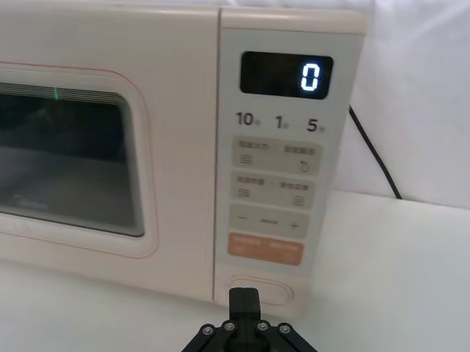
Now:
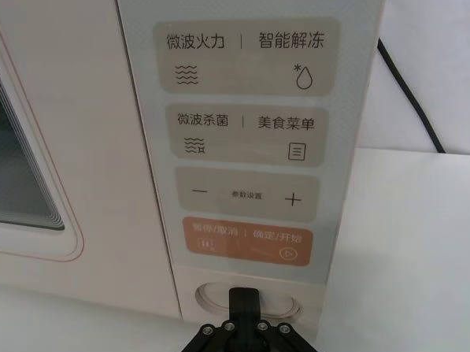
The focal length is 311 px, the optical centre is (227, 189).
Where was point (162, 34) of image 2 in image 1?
[237, 140]
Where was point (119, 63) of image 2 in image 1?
[211, 149]
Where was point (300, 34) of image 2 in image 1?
[304, 148]
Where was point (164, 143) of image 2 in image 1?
[226, 190]
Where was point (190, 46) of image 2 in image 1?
[250, 146]
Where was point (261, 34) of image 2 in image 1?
[286, 146]
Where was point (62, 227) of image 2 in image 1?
[142, 235]
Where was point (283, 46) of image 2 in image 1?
[296, 152]
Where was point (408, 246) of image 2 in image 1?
[367, 265]
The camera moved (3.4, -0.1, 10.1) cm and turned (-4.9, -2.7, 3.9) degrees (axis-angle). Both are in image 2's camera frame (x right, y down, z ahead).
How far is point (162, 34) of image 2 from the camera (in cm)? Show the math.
Same point in image 1: (237, 140)
Lens distortion: small
Without the rotation = (237, 140) rotated by (4.9, 2.7, -3.9) degrees = (248, 111)
Disparity in x = 248 - 162 = 86 px
Pixels from centre = 248 - 227 = 21 px
Depth = (focal length × move right - pixels from centre × move ahead) / disparity = (311 × 3.4 - 21 × 10.1) / 86 = (1057.4 - 212.1) / 86 = 845.3 / 86 = 9.8 cm
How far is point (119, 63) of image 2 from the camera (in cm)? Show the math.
Same point in image 1: (211, 149)
Lens distortion: small
Without the rotation = (211, 149) rotated by (4.9, 2.7, -3.9) degrees = (222, 122)
Disparity in x = 222 - 119 = 103 px
Pixels from centre = 222 - 227 = -5 px
Depth = (focal length × move right - pixels from centre × move ahead) / disparity = (311 × 3.4 - (-5) × 10.1) / 103 = (1057.4 - (-50.5)) / 103 = 1107.9 / 103 = 10.8 cm
